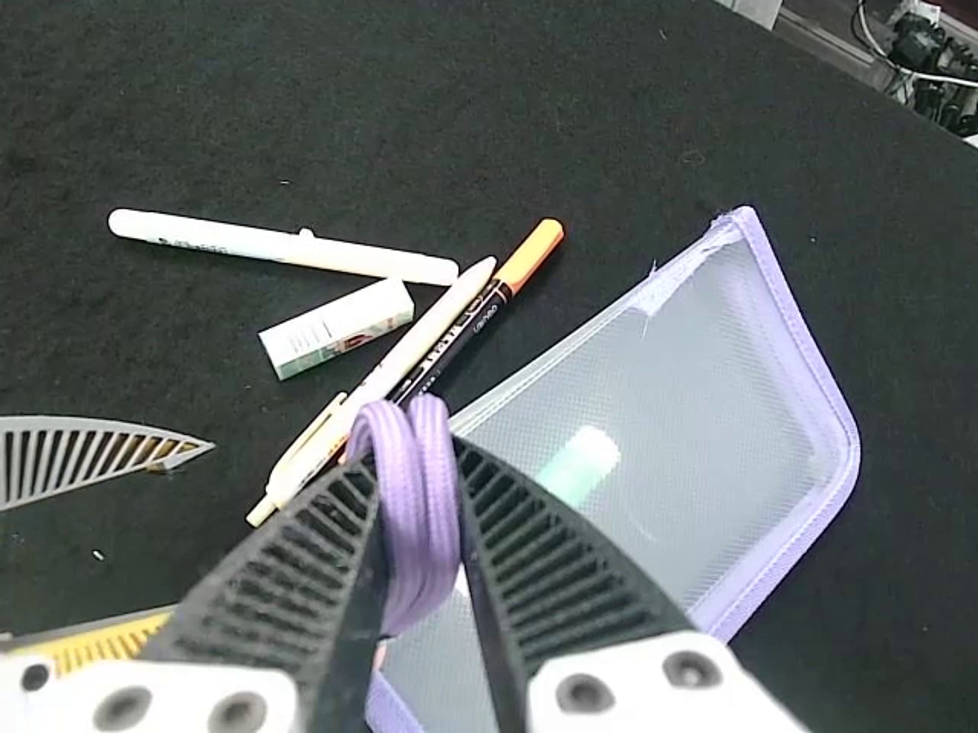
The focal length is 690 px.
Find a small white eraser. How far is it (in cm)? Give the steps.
Position in the image: (297, 344)
Edges: (268, 357), (409, 293)
Apparent size = sqrt((409 - 268)**2 + (357 - 293)**2) = 155 px
Real size ~ 6.0 cm
Distance from the camera = focal length * real size / apparent size = 690 * 6.0 / 155 = 26.7 cm
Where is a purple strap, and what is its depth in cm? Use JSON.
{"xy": [413, 443], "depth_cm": 12.3}
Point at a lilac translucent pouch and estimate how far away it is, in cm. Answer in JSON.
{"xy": [688, 419], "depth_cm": 28.6}
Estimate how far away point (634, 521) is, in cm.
26.9
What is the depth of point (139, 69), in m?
0.335
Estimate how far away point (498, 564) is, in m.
0.101
